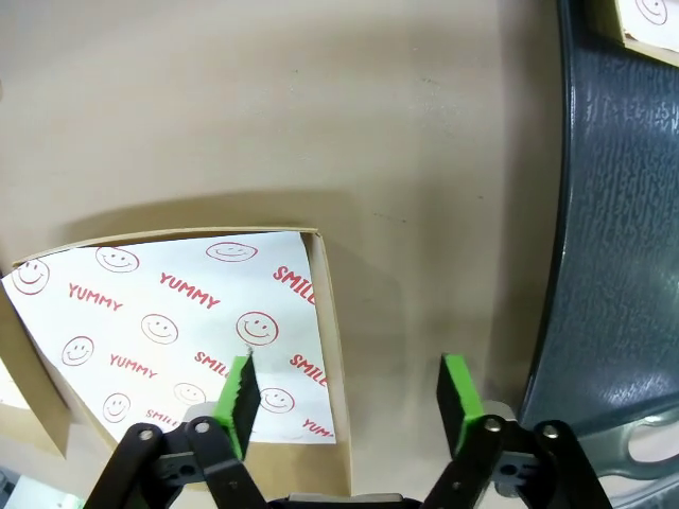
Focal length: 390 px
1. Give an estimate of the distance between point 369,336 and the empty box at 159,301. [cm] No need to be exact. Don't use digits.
Nine centimetres.
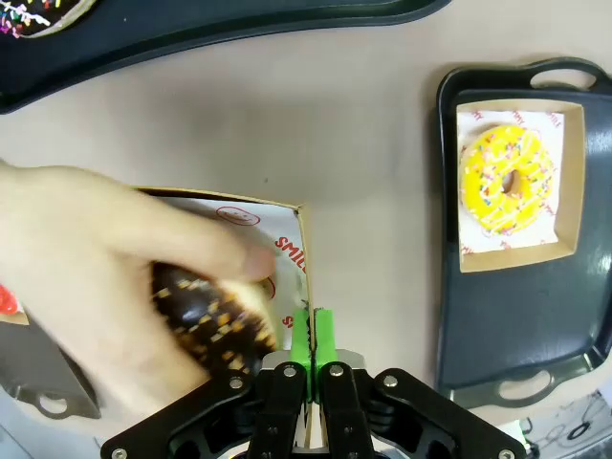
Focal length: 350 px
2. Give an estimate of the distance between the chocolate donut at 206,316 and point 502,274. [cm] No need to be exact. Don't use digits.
Thirty-one centimetres.
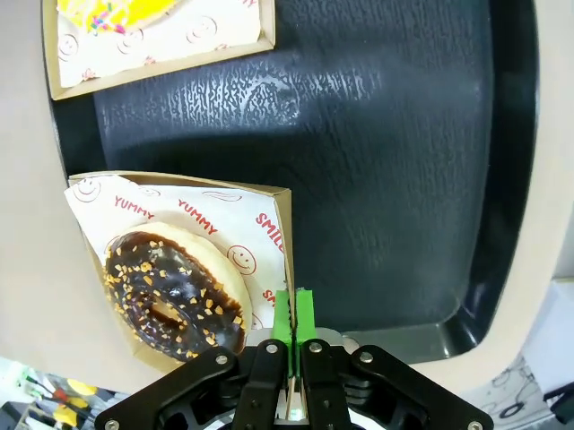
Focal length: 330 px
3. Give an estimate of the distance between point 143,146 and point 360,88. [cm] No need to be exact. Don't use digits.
Thirteen centimetres.
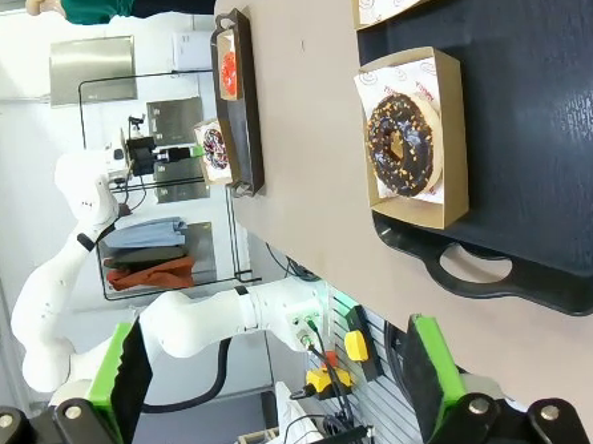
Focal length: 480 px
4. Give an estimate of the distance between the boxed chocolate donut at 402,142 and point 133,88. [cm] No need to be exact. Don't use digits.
Four hundred nine centimetres.
